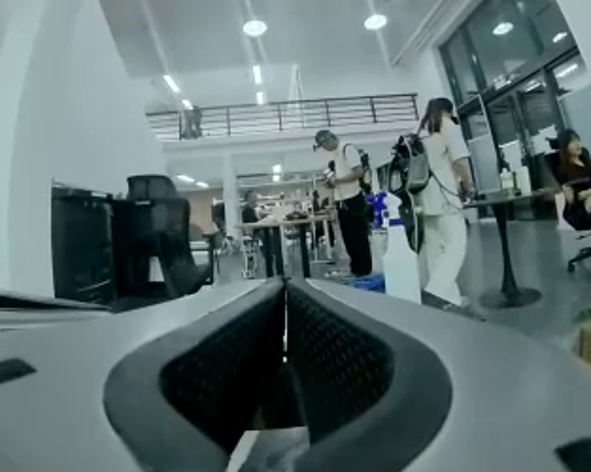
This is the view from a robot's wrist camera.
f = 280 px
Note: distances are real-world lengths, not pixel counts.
the spot at (352, 133)–the spot at (76, 208) distance ... 6.16 meters
distant one of the spot at (76, 208), the spot at (50, 101) ... the spot at (76, 208)
distance from camera to the spot at (206, 161) ... 6.15 meters
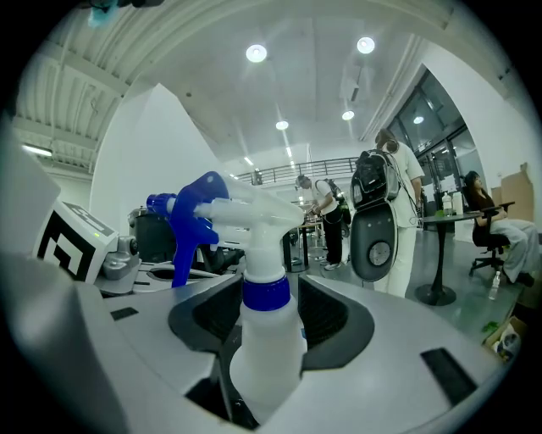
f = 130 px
the spot at (230, 265)–the spot at (281, 132) distance ... 5.99 meters
distant one of the spot at (199, 155), the spot at (243, 114) ... the spot at (243, 114)
distance from camera to the spot at (230, 265) ... 1.41 meters
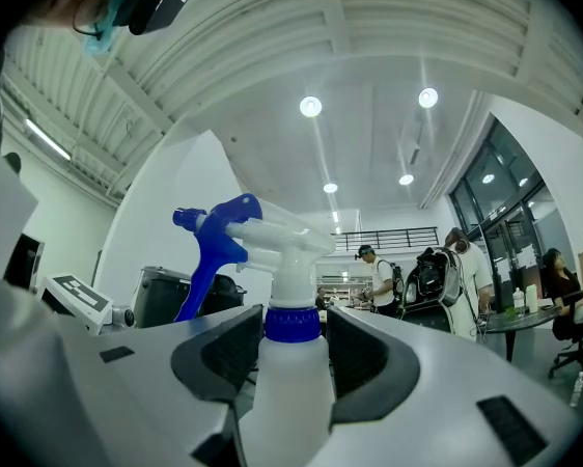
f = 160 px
the spot at (276, 180)–the spot at (151, 202) distance ... 5.53 meters
distant one of the spot at (276, 180), the spot at (233, 111) ... the spot at (276, 180)
distance from camera to the spot at (181, 296) ... 1.20 meters
